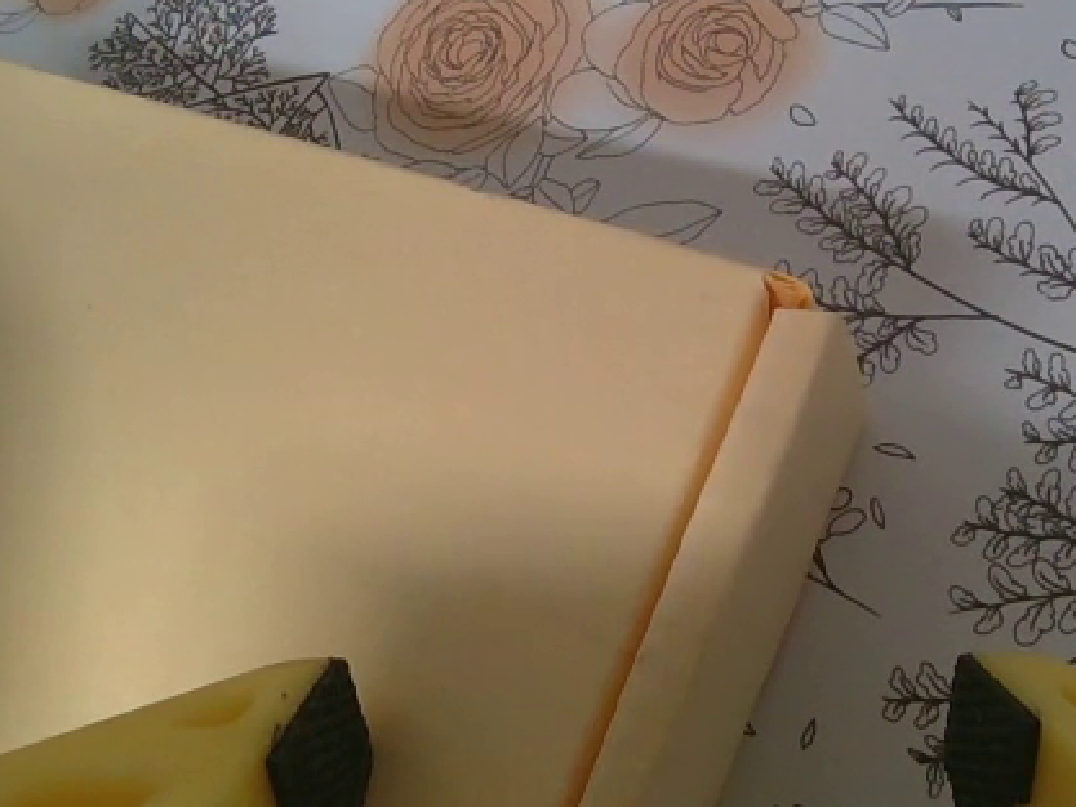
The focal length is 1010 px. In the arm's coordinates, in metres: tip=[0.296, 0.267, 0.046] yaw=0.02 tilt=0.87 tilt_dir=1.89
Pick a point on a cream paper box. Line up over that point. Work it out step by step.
Cream paper box: pixel (192, 400)
Spot straight below the gripper: (657, 705)
Error right in the image ≈ -0.051 m
Error up in the image ≈ 0.033 m
Image right, in the arm's axes = (cos(yaw), sin(yaw)) = (cos(0.02), sin(0.02)) = (1.000, 0.020)
Image up, in the arm's axes = (-sin(yaw), cos(yaw)) = (-0.020, 1.000)
Move = error right · image right + error up · image up = -0.051 · (1.000, 0.020) + 0.033 · (-0.020, 1.000) = (-0.052, 0.032) m
Goal = tip + move = (0.296, 0.267) + (-0.052, 0.032) = (0.244, 0.299) m
Distance to move = √((-0.052)² + 0.032²) = 0.061 m
Lined up before the move (within 0.02 m)? 0.061 ≥ 0.02, so no
